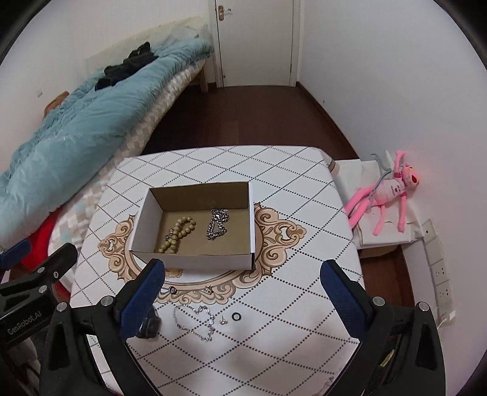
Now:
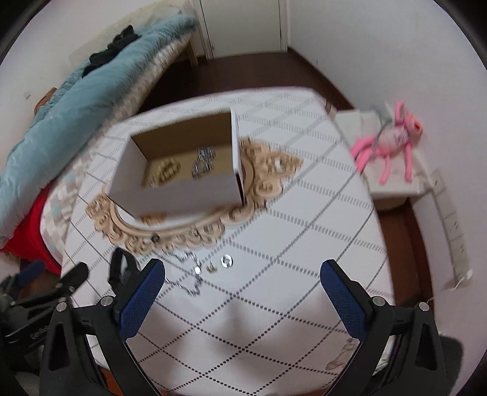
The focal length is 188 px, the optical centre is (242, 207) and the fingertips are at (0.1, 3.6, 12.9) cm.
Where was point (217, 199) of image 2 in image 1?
[230, 267]
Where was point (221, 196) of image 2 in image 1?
[235, 265]
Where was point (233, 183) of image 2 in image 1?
[248, 259]
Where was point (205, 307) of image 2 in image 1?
[216, 351]
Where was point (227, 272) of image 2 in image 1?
[236, 325]
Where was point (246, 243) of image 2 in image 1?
[253, 303]
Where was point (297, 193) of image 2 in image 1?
[299, 260]
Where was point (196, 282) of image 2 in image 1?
[209, 331]
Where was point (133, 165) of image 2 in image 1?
[152, 220]
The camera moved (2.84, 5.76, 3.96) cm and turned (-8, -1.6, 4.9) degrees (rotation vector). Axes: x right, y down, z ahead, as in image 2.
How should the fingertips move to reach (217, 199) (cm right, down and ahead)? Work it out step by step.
Match in image 1: (230, 267)
Lens distortion: small
With the camera's turn undone = (230, 267) rotated by (8, 1.6, -4.9) degrees = (239, 240)
Parallax in y = 240 - 199 = 41 px
Pixels from centre = 240 - 207 = 33 px
Depth = (focal length × move down - pixels from centre × move ahead) / parallax = (188 × 5.76 - 33 × 3.96) / 41 = (1082.88 - 130.68) / 41 = 952.2 / 41 = 23.2 cm
Right of the camera = (x - centre x) × depth / focal length = (217 - 242) × 23.2 / 188 = -3.1 cm
Down from the camera = (y - centre y) × depth / focal length = (199 - 207) × 23.2 / 188 = -1.0 cm
From the fingertips = (right, down, depth) - fingertips = (-3.1, -1.0, 23.2) - (0.1, 3.6, 12.9) = (-3.2, -4.6, 10.3) cm
Between the fingers? no
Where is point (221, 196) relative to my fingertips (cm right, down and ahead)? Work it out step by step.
Match in image 1: (235, 265)
Lens distortion: small
With the camera's turn undone = (235, 265) rotated by (8, 1.6, -4.9) degrees = (244, 237)
Parallax in y = 237 - 196 = 41 px
Pixels from centre = 237 - 207 = 30 px
Depth = (focal length × move down - pixels from centre × move ahead) / parallax = (188 × 5.76 - 30 × 3.96) / 41 = (1082.88 - 118.8) / 41 = 964.08 / 41 = 23.5 cm
Right of the camera = (x - centre x) × depth / focal length = (221 - 242) × 23.5 / 188 = -2.6 cm
Down from the camera = (y - centre y) × depth / focal length = (196 - 207) × 23.5 / 188 = -1.4 cm
From the fingertips = (right, down, depth) - fingertips = (-2.6, -1.4, 23.5) - (0.1, 3.6, 12.9) = (-2.7, -5.0, 10.6) cm
Between the fingers? no
